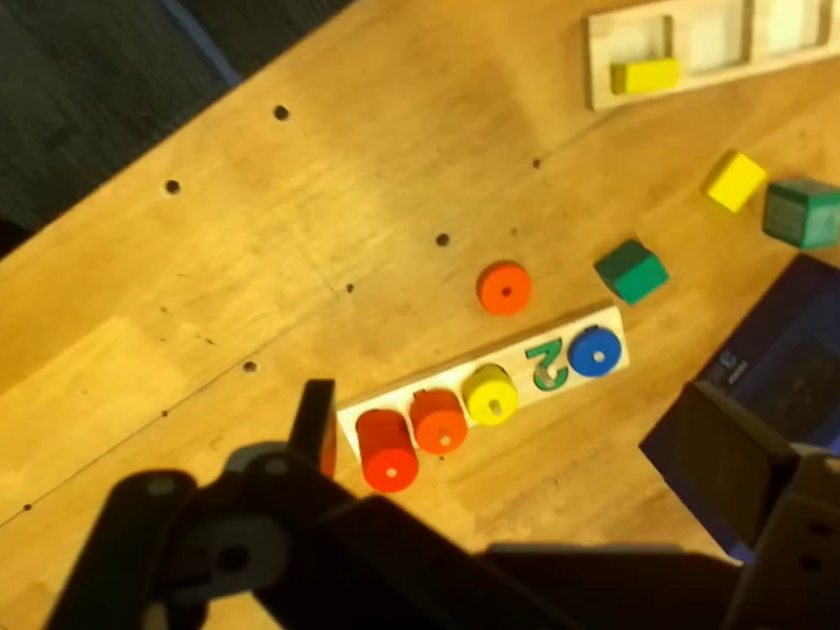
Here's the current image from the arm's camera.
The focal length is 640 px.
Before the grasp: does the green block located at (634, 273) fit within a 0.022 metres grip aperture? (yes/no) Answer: No.
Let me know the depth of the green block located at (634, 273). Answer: 0.424 metres.
